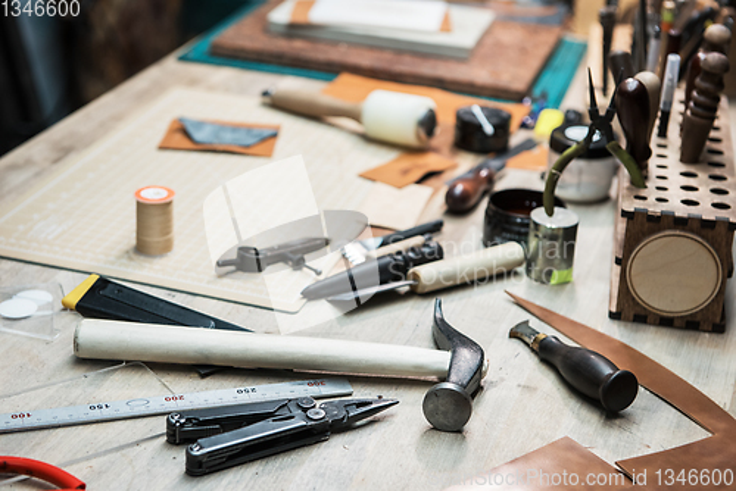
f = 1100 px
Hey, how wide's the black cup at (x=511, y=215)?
6.3 cm

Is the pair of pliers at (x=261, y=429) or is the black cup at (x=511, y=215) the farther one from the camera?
the black cup

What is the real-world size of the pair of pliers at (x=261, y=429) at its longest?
15.1 cm

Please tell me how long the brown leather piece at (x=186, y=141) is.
11.6 cm

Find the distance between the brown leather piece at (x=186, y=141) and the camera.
112.1 cm

